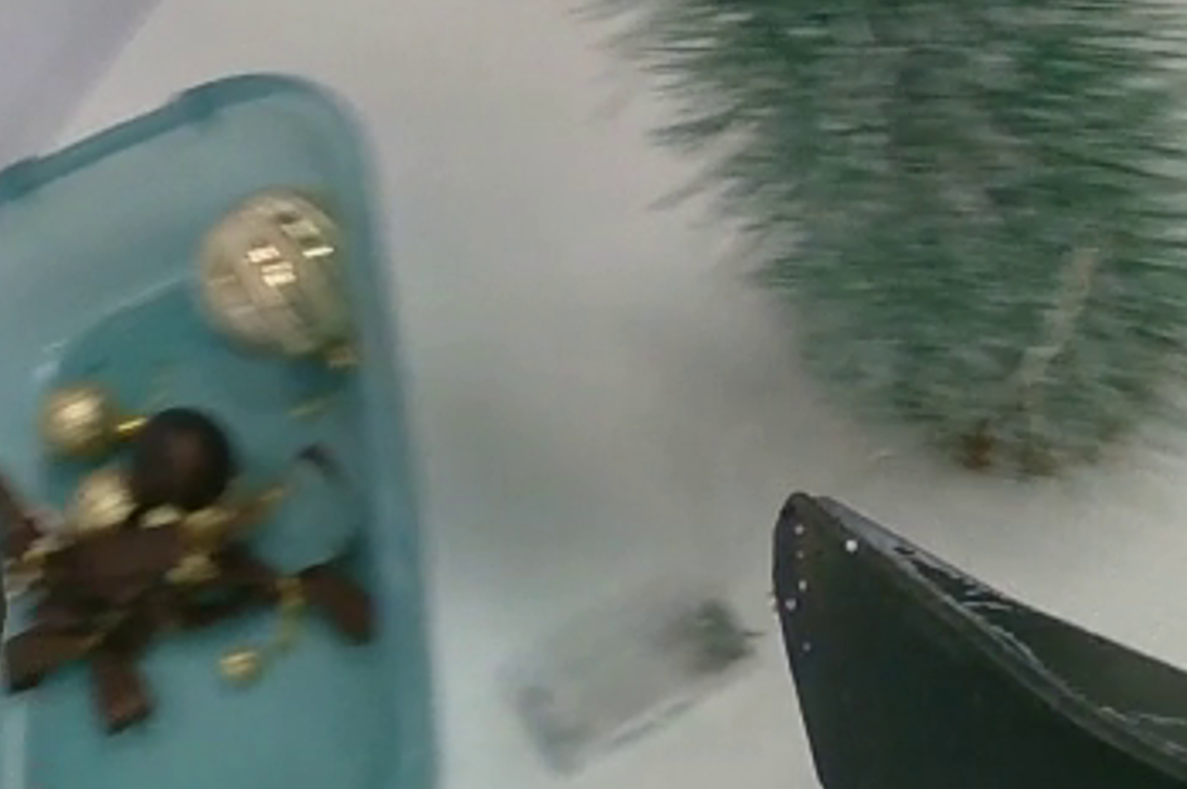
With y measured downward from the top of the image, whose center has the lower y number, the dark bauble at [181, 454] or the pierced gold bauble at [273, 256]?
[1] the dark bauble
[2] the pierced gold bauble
2
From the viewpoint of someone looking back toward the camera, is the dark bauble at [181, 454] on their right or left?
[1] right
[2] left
1
